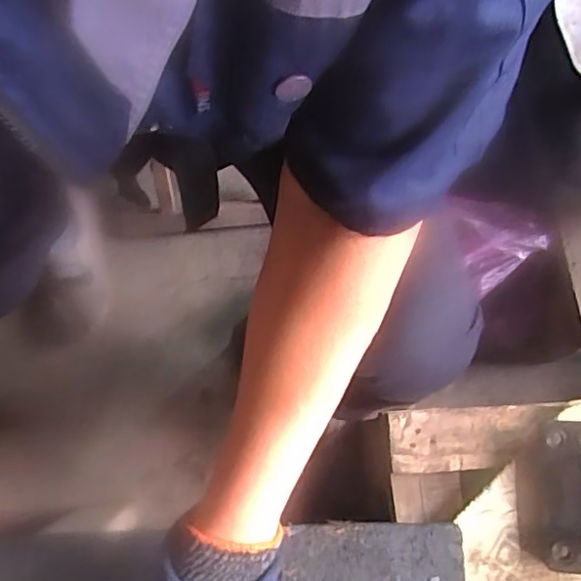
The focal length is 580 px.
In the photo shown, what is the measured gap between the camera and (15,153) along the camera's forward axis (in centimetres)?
62.7

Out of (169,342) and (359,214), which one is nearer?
(359,214)

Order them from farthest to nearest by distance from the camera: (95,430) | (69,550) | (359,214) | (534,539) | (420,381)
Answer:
(95,430) > (534,539) > (69,550) > (420,381) > (359,214)

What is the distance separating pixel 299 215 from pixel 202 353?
0.509m

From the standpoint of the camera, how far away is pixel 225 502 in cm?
32.5

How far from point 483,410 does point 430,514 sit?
12.2 cm

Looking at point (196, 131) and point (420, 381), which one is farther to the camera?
point (420, 381)

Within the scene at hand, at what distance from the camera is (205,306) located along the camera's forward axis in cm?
79.5

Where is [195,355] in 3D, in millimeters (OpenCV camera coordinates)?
(-126, 88, 783)

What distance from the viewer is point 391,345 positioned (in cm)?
35.1

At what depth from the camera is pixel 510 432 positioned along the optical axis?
2.011ft

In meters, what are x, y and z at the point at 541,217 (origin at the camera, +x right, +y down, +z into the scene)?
(0.303, -0.088, 0.691)

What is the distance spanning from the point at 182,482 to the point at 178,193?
1.413ft

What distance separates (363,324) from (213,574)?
163mm

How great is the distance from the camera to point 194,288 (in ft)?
2.625

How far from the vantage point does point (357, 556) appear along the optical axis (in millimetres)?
425

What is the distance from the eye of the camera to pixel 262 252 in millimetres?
807

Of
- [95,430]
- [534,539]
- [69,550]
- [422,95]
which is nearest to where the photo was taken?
[422,95]

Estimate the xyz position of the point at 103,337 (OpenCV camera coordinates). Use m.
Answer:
(-0.250, 0.063, 0.789)

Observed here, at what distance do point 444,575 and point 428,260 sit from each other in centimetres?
24.0

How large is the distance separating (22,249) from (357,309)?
1.606ft

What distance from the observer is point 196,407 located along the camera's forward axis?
0.764m
